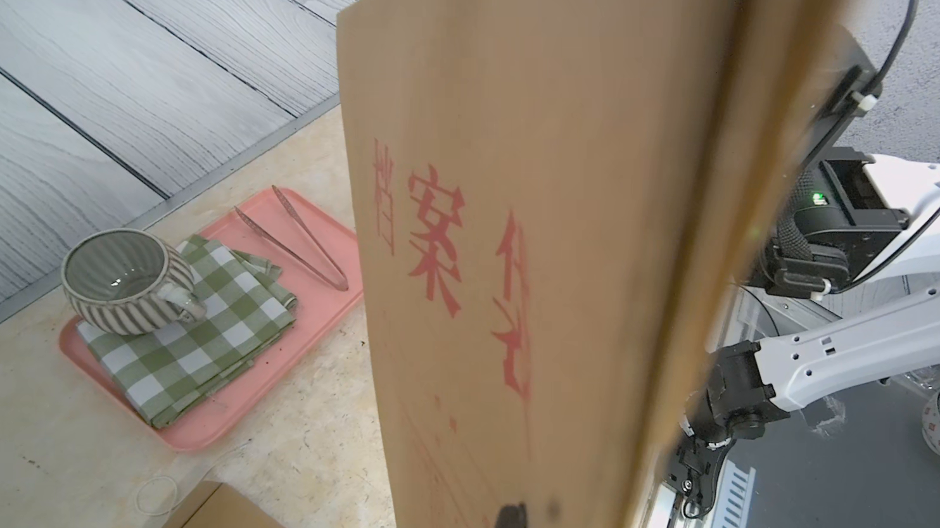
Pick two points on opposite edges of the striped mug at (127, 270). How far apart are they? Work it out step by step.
True span ≈ 10.7 cm
Edges: (118, 229), (142, 333)
Apparent span = sqrt((142 - 118)^2 + (333 - 229)^2) = 107 px
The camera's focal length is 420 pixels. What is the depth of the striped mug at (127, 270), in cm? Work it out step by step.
Depth = focal length * true span / apparent span = 420 * 10.7 / 107 = 42.0 cm
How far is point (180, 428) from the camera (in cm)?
43.7
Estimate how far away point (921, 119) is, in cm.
50.4
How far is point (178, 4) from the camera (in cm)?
52.4
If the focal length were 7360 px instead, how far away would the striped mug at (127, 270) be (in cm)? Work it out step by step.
Depth = focal length * true span / apparent span = 7360 * 10.7 / 107 = 736.0 cm
